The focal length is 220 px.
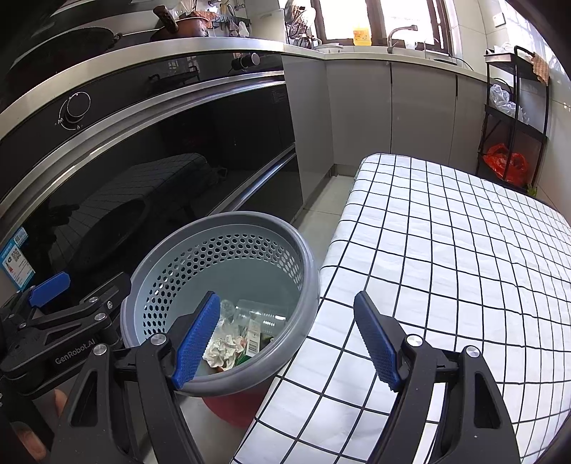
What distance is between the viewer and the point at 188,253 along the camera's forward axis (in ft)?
1.133

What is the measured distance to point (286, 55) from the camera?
57.0cm

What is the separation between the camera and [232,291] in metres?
0.411

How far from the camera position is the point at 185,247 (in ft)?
1.110

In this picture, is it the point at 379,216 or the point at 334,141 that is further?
the point at 334,141

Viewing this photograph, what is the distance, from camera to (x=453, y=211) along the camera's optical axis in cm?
30.2

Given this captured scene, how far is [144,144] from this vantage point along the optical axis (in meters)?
0.294

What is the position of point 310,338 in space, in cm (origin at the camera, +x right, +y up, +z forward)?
(2.3, -9.1, 19.5)

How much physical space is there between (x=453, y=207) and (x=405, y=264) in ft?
0.633

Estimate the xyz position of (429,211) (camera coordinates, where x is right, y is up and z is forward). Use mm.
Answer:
(241, 55, 311)

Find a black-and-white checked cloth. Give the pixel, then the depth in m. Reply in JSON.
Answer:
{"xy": [446, 250], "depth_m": 0.246}

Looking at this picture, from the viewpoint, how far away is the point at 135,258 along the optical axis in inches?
13.18

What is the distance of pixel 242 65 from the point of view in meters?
0.426

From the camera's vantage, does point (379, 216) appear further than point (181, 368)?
Yes

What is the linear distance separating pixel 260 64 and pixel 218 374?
0.716m

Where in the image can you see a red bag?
[517, 171]

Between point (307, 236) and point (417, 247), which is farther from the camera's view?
point (307, 236)

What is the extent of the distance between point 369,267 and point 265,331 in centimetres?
24.8

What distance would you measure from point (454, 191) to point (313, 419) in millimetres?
457
